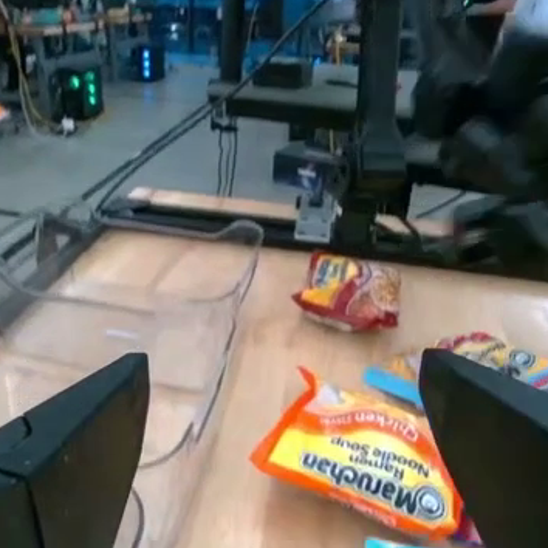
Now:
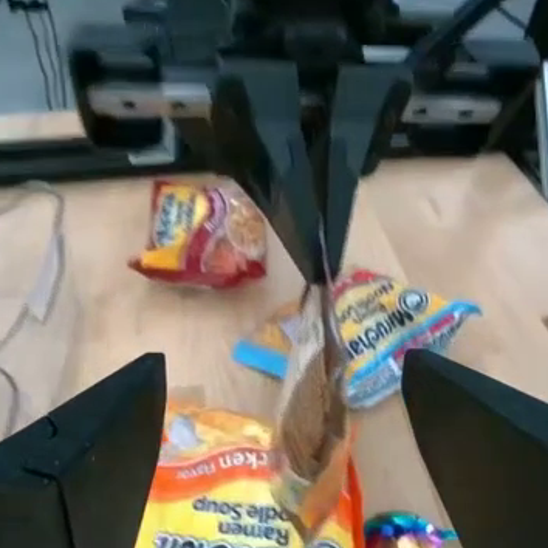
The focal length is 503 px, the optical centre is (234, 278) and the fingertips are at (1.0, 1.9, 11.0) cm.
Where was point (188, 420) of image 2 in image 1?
[334, 387]
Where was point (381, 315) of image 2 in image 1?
[492, 365]
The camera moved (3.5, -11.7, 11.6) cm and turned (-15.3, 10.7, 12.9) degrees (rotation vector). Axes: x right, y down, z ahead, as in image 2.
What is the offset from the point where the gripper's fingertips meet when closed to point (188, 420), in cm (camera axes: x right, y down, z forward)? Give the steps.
Match in image 1: (334, 387)
Lens distortion: small
With the camera's turn undone = (334, 387) rotated by (15.3, -10.7, -12.9) degrees = (244, 237)
Disparity in y = 237 - 420 = -183 px
Pixels from centre = 237 - 278 = -41 px
Depth = (focal length · move down - pixels from centre · move ahead) / disparity = (503 · (-11.7) - (-41) · 11.6) / (-183) = (-5885.1 - (-475.6)) / (-183) = -5409.5 / (-183) = 29.6 cm
Right of the camera = (x - centre x) · depth / focal length = (188 - 234) · 29.6 / 503 = -2.7 cm
Down from the camera = (y - centre y) · depth / focal length = (420 - 278) · 29.6 / 503 = 8.4 cm
Offset = (right, down, depth) - fingertips = (-2.7, 8.4, 29.6) - (1.0, 1.9, 11.0) = (-3.7, 6.5, 18.6) cm
If I closed now, would that point be between the fingertips? no
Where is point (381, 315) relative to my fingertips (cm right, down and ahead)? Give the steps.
Match in image 1: (492, 365)
Lens distortion: small
With the camera's turn undone = (492, 365) rotated by (15.3, -10.7, -12.9) degrees = (381, 183)
Disparity in y = 183 - 315 = -132 px
Pixels from centre = 183 - 278 = -95 px
Depth = (focal length · move down - pixels from centre · move ahead) / disparity = (503 · (-11.7) - (-95) · 11.6) / (-132) = (-5885.1 - (-1102)) / (-132) = -4783.1 / (-132) = 36.2 cm
Right of the camera = (x - centre x) · depth / focal length = (381 - 234) · 36.2 / 503 = 10.6 cm
Down from the camera = (y - centre y) · depth / focal length = (315 - 278) · 36.2 / 503 = 2.7 cm
Offset = (right, down, depth) - fingertips = (10.6, 2.7, 36.2) - (1.0, 1.9, 11.0) = (9.6, 0.8, 25.2) cm
If I closed now, would that point be between the fingertips? no
